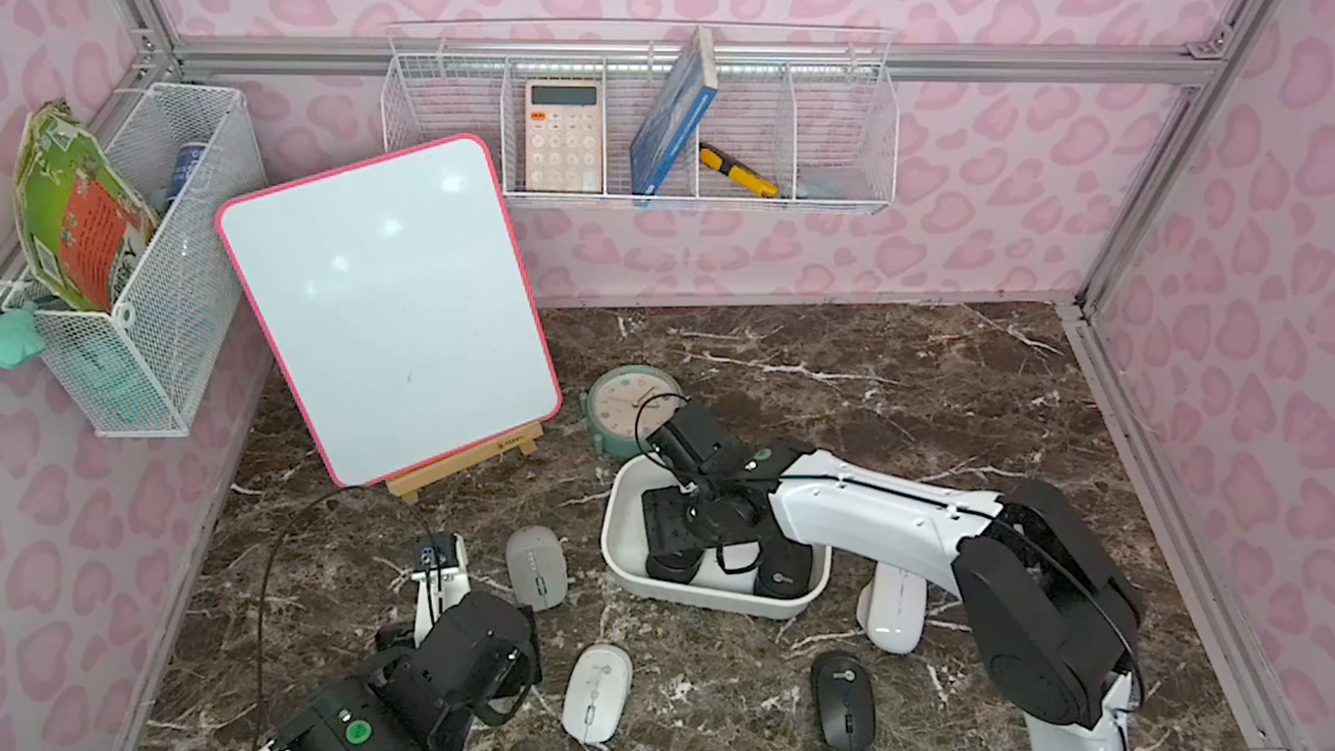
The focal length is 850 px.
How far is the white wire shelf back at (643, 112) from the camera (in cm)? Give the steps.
Actual size ≈ 21.7 cm
Edge pixels: (643, 17), (643, 208)
Apparent size = 208 − 17 = 191 px
Distance = focal length × actual size ÷ apparent size = 850 × 21.7 ÷ 191 = 96.6 cm
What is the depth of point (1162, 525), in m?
1.018
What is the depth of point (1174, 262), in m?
1.099
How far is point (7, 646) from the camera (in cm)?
75.4
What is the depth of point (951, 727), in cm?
85.0
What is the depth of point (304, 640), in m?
0.918
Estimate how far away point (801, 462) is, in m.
0.688
